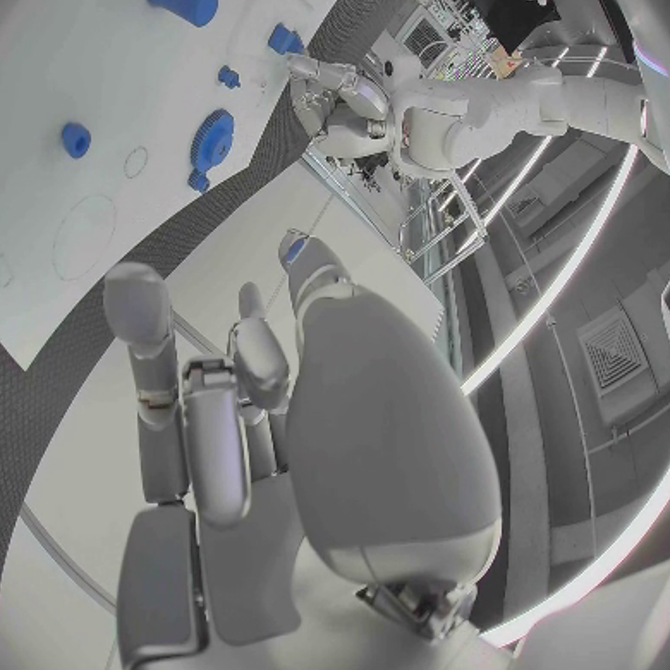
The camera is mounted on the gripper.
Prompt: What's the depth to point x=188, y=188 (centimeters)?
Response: 22.5cm

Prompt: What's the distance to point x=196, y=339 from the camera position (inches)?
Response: 32.9in

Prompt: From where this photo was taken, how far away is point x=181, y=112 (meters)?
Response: 0.131m

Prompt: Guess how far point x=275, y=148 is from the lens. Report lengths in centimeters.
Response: 44.4cm

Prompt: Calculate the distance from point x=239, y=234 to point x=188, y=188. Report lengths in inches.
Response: 27.1in

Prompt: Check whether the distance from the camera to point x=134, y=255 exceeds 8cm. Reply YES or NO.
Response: YES

